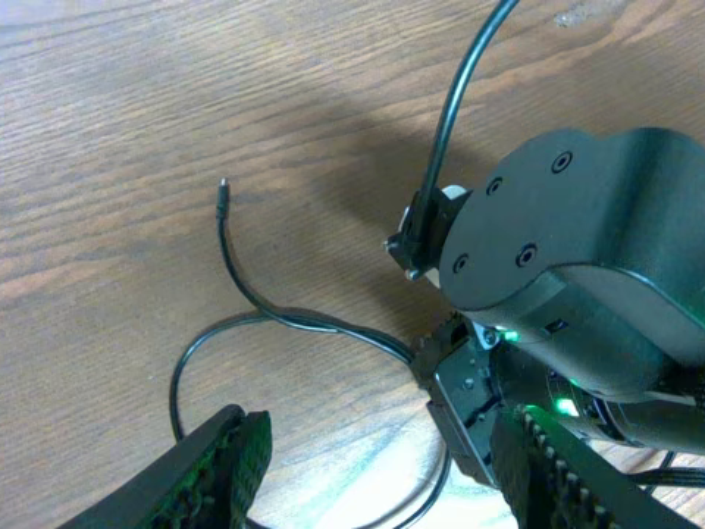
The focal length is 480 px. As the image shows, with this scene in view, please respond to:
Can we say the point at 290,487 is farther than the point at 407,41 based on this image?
No

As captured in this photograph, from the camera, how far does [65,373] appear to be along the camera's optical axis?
12.46 inches

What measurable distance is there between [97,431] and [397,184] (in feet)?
0.841

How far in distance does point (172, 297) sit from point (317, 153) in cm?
14.5

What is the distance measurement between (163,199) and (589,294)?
31.4 centimetres

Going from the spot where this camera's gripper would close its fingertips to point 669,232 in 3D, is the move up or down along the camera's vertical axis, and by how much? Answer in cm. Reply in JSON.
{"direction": "up", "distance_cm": 4.0}

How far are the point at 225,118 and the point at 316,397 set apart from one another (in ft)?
0.713

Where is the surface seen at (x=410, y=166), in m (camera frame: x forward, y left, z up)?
(0.356, -0.044, 0.073)

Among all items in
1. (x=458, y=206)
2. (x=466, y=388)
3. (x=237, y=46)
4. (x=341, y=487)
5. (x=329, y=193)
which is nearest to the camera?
(x=466, y=388)

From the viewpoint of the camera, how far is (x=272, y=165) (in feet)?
1.170

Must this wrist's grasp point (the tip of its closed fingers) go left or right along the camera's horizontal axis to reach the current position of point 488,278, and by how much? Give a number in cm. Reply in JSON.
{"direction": "right", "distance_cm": 3.0}

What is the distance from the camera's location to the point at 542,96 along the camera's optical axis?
37.3 cm

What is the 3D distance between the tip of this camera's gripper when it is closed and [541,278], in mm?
49

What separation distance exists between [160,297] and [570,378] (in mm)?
276

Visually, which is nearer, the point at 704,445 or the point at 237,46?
the point at 704,445

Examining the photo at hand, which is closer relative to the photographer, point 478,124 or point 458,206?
point 458,206

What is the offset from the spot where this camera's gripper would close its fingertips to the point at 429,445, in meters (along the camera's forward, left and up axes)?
(0.207, -0.044, -0.082)

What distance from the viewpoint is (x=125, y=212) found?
347 millimetres

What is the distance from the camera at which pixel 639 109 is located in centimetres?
37.0

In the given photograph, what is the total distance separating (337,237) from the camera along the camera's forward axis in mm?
341

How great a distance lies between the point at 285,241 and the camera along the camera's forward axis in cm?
34.0

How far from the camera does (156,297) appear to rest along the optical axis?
330mm

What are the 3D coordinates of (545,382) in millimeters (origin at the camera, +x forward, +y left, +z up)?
(182, -76, -46)

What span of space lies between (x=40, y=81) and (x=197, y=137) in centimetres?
13.1

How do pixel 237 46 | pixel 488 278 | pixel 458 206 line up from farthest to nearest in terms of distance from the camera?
1. pixel 237 46
2. pixel 458 206
3. pixel 488 278

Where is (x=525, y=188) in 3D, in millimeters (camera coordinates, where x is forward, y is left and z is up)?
(128, -47, 21)

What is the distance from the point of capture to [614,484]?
62mm
